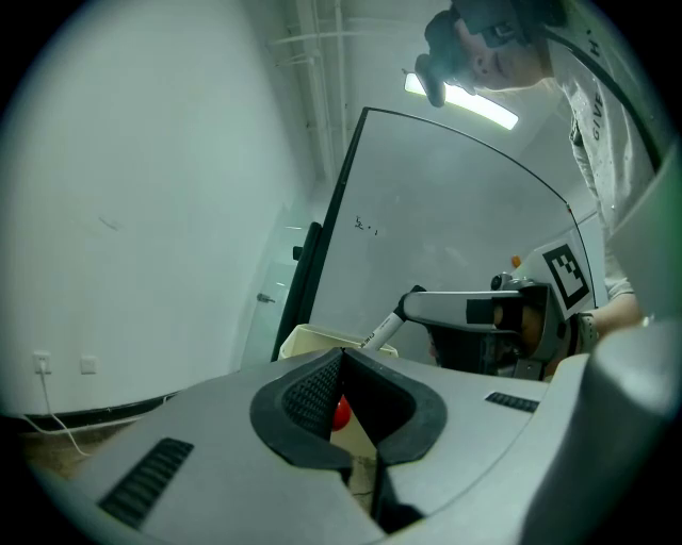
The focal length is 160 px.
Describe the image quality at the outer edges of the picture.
The wide-angle lens distorts the view and the corners fade to black.
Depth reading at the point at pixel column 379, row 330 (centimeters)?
About 15.0 centimeters.
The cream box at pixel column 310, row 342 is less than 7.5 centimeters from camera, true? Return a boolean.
False
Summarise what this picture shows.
A fisheye view past black gripper jaws shows a cream container, a second gripper device held by a person, a large whiteboard and a plain white wall.
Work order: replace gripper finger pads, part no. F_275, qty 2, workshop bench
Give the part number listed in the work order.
F_275
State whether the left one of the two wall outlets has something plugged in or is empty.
Something is plugged in
